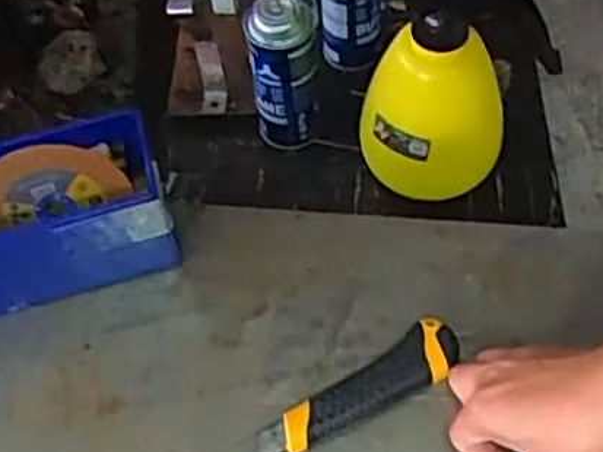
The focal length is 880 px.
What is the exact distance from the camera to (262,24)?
804 mm

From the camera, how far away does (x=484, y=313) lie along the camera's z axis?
2.104ft

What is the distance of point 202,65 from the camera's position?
2.980 ft

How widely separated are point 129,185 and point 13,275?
0.109 meters

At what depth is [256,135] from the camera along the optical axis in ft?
3.128

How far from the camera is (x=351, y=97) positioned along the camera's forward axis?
969 millimetres

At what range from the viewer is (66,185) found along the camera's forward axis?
0.598 m

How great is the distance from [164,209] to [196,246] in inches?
3.31

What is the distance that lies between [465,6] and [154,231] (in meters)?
0.318

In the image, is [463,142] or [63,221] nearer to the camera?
[63,221]

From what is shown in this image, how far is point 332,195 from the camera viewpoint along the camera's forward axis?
94.2cm

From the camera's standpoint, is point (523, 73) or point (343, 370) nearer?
point (343, 370)

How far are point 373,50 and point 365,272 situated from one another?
0.394 metres

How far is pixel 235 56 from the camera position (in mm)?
996

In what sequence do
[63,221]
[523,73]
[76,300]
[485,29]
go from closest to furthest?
[63,221] < [76,300] < [485,29] < [523,73]

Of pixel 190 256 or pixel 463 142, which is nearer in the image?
pixel 190 256

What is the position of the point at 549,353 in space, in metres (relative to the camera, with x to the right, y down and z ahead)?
(0.150, 0.077, 0.530)

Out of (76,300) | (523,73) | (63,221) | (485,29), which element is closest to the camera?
(63,221)

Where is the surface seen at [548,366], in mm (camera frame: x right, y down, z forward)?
(146, 83, 519)

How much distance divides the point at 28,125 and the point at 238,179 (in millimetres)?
779

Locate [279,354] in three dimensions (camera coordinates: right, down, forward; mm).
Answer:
(-15, 92, 637)

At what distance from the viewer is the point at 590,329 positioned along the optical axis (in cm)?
63.1

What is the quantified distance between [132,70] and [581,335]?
1.233 metres
